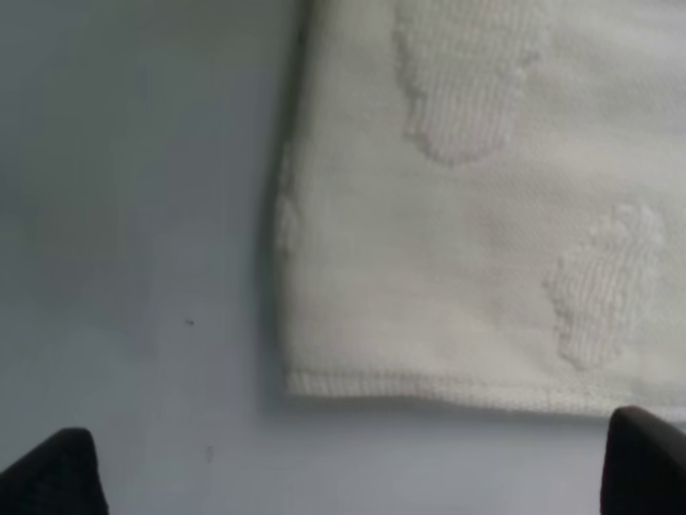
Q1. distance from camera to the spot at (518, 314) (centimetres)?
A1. About 15.6 centimetres.

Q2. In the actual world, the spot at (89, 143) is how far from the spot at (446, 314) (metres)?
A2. About 0.089 metres.

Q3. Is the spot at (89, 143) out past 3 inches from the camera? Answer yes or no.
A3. Yes.

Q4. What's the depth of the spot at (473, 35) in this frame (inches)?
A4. About 5.3 inches.

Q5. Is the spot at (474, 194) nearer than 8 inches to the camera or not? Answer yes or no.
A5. Yes.

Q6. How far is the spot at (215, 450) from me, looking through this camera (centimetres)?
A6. About 16.8 centimetres.

